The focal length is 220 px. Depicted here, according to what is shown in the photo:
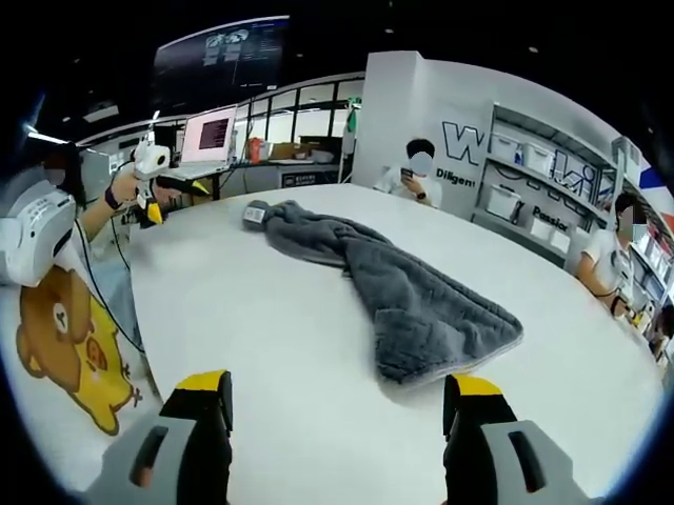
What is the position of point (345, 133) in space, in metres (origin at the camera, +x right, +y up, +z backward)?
(0.081, 1.589, -2.233)

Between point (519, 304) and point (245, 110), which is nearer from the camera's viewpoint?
point (519, 304)

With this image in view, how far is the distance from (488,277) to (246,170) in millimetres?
2124

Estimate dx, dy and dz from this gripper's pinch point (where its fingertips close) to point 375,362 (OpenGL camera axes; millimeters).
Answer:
(30, -51, -110)

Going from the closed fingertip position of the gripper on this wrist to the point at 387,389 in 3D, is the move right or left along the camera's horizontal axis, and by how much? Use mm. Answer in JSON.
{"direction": "right", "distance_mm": 39}

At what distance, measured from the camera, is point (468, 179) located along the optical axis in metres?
2.171

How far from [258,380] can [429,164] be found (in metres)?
1.768

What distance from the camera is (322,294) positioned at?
0.338 metres

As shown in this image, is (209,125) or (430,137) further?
(430,137)

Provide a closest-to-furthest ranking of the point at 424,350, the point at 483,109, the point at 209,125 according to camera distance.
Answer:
the point at 424,350
the point at 209,125
the point at 483,109

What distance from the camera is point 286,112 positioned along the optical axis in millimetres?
3826

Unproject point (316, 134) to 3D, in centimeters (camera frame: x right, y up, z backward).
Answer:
(-42.4, 256.6, -362.8)

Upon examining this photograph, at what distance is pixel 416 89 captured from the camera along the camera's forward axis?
1.898 metres

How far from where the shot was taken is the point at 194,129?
0.652 meters

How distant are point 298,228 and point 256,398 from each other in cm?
31.8

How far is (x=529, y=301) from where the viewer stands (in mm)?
384

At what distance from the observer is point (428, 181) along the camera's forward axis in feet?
5.071

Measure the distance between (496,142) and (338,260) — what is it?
2.145 meters

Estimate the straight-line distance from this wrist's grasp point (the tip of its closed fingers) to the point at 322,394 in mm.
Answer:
100

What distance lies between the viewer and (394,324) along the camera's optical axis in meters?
0.234

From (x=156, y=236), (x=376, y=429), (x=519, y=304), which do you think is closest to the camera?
(x=376, y=429)

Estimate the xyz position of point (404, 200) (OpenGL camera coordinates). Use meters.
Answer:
(0.347, 0.365, -1.096)

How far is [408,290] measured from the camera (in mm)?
292

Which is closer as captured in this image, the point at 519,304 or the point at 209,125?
the point at 519,304

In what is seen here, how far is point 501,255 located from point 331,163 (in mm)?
2439

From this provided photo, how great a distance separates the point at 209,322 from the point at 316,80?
4.623 metres

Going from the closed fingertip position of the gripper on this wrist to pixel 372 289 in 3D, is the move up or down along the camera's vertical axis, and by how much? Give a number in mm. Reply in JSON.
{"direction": "up", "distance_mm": 27}
